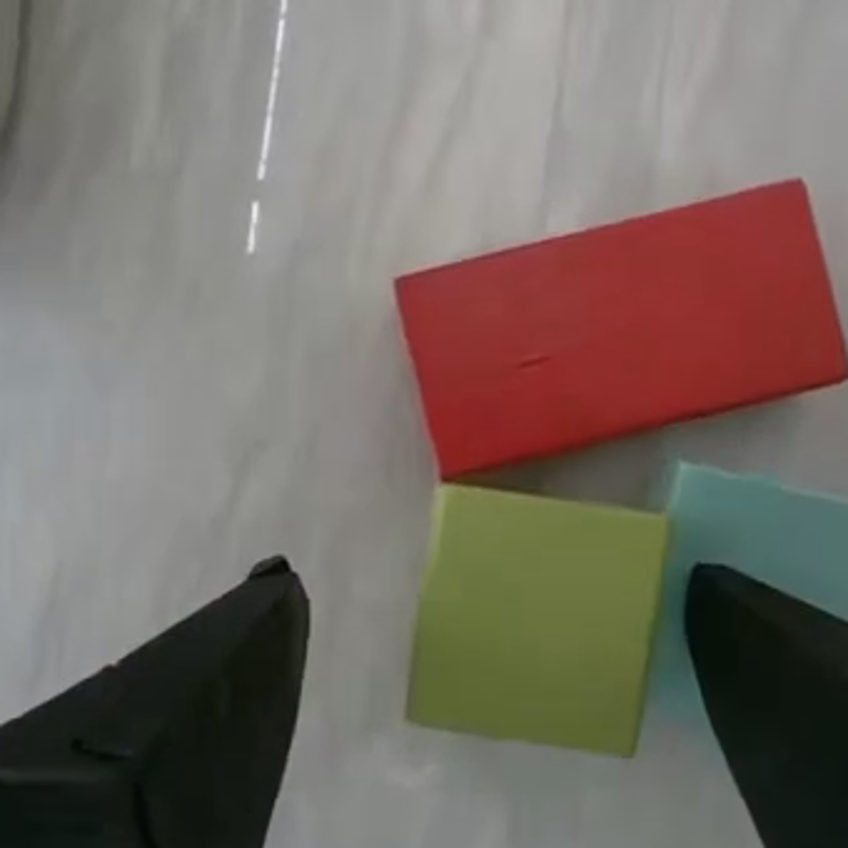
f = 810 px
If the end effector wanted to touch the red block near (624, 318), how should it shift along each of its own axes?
It's 1.7 centimetres to the right, 3.5 centimetres up and 1.7 centimetres forward.
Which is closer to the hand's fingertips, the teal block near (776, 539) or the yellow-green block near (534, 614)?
The closer one is the yellow-green block.
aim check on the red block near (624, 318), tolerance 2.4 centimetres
No
